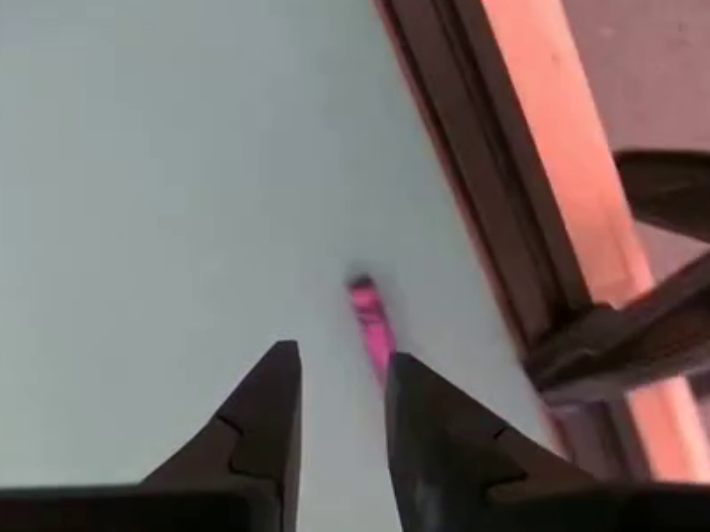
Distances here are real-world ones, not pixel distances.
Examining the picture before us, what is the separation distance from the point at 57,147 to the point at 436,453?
0.156 meters

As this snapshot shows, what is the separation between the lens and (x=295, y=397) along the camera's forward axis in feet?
0.270

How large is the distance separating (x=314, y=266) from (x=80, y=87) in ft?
0.305

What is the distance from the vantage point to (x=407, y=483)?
9.0 cm

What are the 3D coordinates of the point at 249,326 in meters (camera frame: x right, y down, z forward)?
(-0.037, 0.021, 0.195)

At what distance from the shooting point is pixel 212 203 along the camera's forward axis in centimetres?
18.2

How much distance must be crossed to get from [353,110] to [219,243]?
2.38 inches

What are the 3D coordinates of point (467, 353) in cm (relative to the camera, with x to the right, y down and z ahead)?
(3.8, 3.0, 20.2)

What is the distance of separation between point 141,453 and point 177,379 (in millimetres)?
34

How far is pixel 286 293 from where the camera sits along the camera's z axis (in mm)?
192

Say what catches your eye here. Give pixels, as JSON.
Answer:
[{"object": "clamp", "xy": [709, 296]}]

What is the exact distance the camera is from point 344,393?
0.202 meters

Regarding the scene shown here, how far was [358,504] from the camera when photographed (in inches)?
8.40

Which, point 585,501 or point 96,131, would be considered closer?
point 585,501

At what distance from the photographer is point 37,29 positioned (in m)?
0.165

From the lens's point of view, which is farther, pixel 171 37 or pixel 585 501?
pixel 171 37

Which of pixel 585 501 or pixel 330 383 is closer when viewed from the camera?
pixel 585 501

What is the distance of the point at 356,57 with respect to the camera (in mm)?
174
